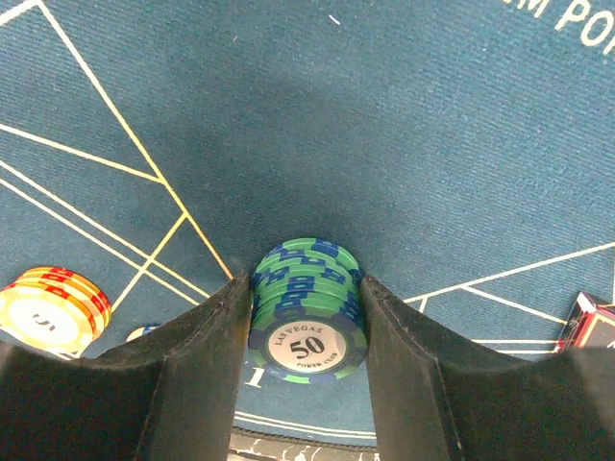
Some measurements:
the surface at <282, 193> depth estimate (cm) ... 13
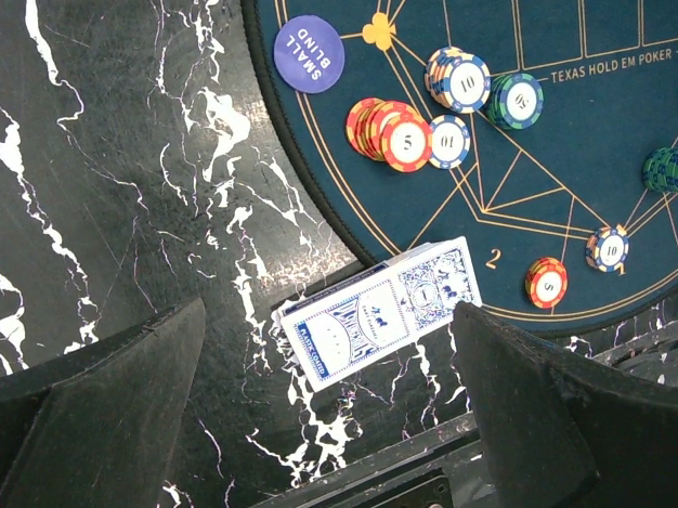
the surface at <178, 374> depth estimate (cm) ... 12
